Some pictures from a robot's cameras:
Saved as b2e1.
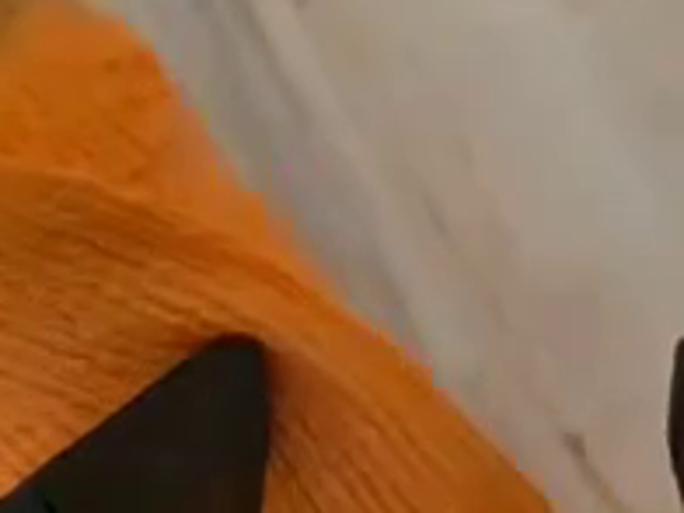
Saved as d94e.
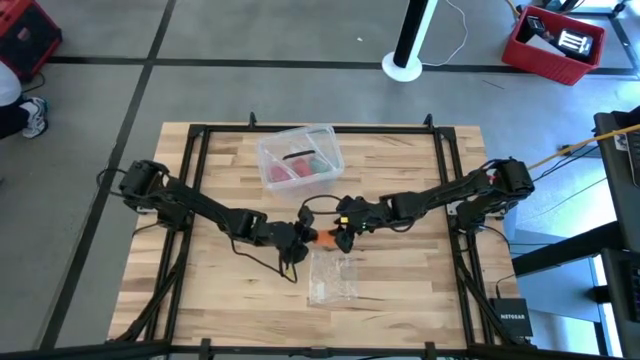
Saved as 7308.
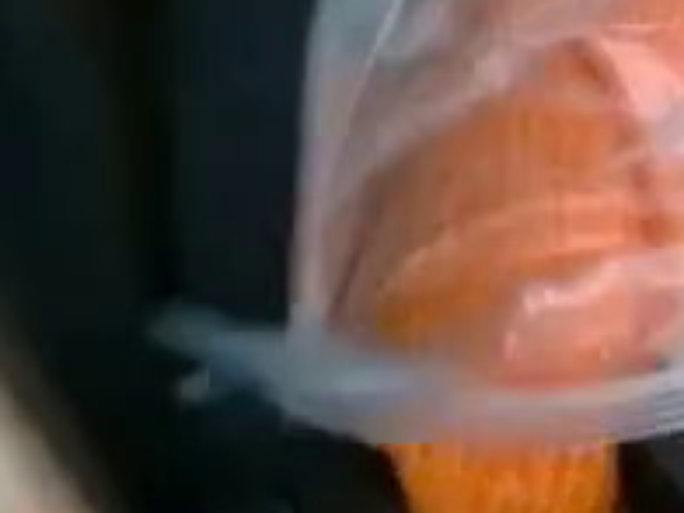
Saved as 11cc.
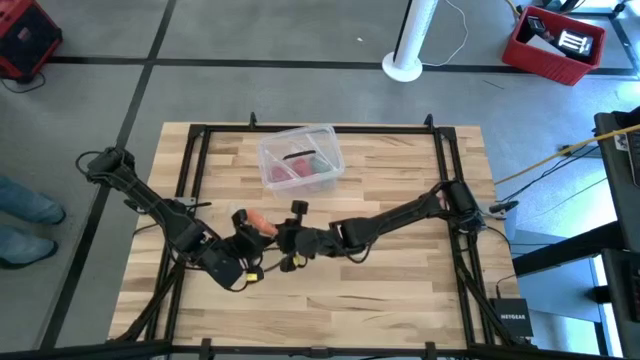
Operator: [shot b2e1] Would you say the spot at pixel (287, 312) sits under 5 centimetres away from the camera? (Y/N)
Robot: N
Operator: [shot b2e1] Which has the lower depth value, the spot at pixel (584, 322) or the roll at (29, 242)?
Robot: The roll at (29, 242).
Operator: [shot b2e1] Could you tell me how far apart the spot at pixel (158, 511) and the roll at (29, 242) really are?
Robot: Just about 4.0 centimetres.
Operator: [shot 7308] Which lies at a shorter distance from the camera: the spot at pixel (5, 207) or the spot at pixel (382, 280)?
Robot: The spot at pixel (5, 207) is nearer.
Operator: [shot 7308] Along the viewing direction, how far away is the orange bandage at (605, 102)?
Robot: About 8.7 centimetres from the camera.
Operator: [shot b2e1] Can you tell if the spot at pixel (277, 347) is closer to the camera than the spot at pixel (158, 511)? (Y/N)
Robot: N
